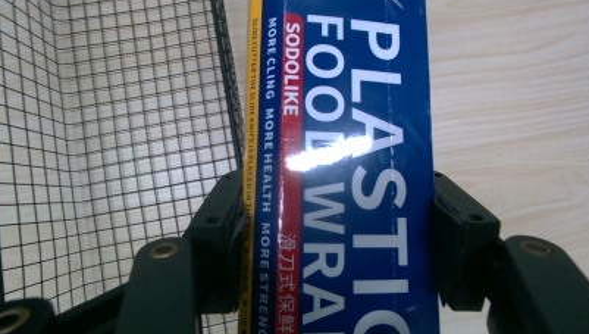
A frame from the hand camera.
Q1. Any idea how far the surface at x=519, y=115 is from the surface at x=102, y=227?
a) 365 mm
b) 259 mm
A1. a) 365 mm

Q2. distance camera the surface at x=375, y=84
a) 77 mm
b) 36 mm
c) 17 mm
d) 8 mm
A2. a) 77 mm

Q3. how far away is the surface at x=201, y=105 from the camera in this shot
a) 130 mm
b) 270 mm
A3. b) 270 mm

